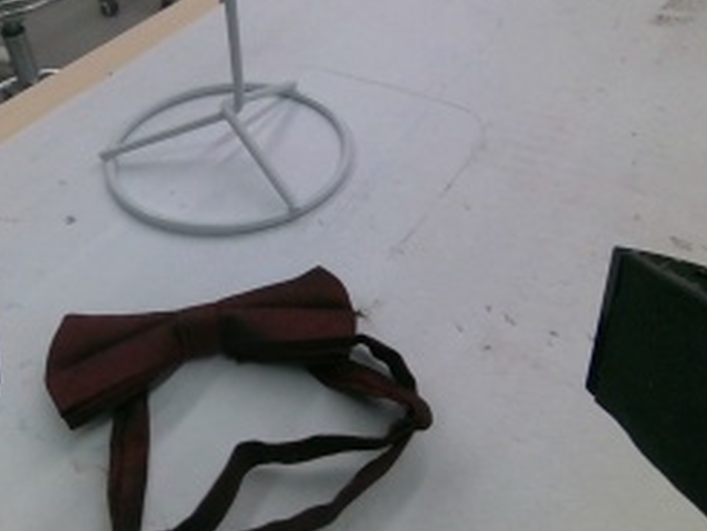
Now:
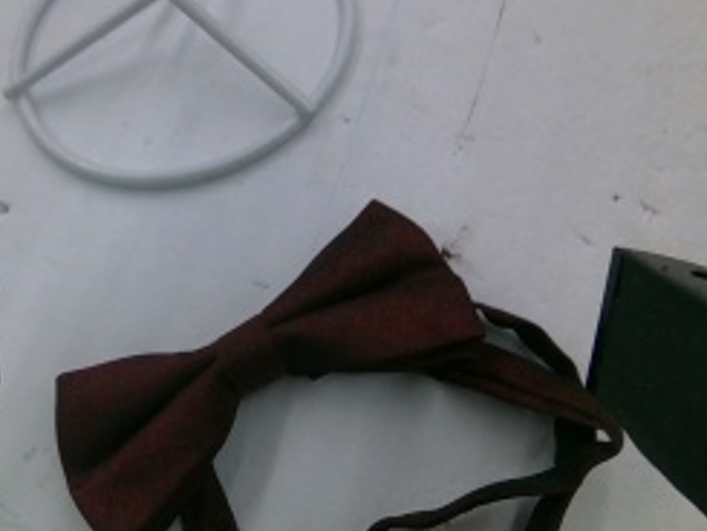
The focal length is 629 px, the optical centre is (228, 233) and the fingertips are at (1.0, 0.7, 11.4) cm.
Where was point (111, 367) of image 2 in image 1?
[104, 316]
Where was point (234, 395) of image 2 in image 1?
[180, 351]
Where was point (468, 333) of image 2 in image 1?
[347, 334]
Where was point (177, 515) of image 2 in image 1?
[112, 413]
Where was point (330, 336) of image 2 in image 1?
[255, 319]
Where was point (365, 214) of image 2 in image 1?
[309, 272]
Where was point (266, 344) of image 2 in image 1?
[212, 317]
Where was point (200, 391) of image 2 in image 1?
[158, 332]
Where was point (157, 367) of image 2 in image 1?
[134, 318]
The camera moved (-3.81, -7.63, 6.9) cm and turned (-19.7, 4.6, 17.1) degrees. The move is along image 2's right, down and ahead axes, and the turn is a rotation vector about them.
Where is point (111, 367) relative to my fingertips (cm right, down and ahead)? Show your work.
Same point in image 1: (104, 316)
Lens distortion: small
With the camera's turn undone = (104, 316) rotated by (19.7, -4.6, -17.1) degrees = (48, 142)
Disparity in y = 142 - 367 = -225 px
Pixels from centre = 142 - 233 = -91 px
Depth = (focal length * move down - pixels from centre * move ahead) / disparity = (629 * (-7.63) - (-91) * 6.9) / (-225) = (-4799.27 - (-627.9)) / (-225) = -4171.37 / (-225) = 18.5 cm
Right of the camera = (x - centre x) * depth / focal length = (111 - 228) * 18.5 / 629 = -3.4 cm
Down from the camera = (y - centre y) * depth / focal length = (367 - 233) * 18.5 / 629 = 3.9 cm
From the fingertips = (right, down, depth) - fingertips = (-3.4, 3.9, 18.5) - (1.0, 0.7, 11.4) = (-4.4, 3.2, 7.1) cm
If I closed now, would that point be between the fingertips? no
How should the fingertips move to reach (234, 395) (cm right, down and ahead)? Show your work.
Same point in image 1: (180, 351)
Lens distortion: small
With the camera's turn undone = (180, 351) rotated by (19.7, -4.6, -17.1) degrees = (134, 152)
Disparity in y = 152 - 395 = -243 px
Pixels from centre = 152 - 233 = -81 px
Depth = (focal length * move down - pixels from centre * move ahead) / disparity = (629 * (-7.63) - (-81) * 6.9) / (-243) = (-4799.27 - (-558.9)) / (-243) = -4240.37 / (-243) = 17.5 cm
Right of the camera = (x - centre x) * depth / focal length = (234 - 228) * 17.5 / 629 = 0.2 cm
Down from the camera = (y - centre y) * depth / focal length = (395 - 233) * 17.5 / 629 = 4.5 cm
From the fingertips = (right, down, depth) - fingertips = (0.2, 4.5, 17.5) - (1.0, 0.7, 11.4) = (-0.8, 3.8, 6.1) cm
If I closed now, would that point be between the fingertips? no
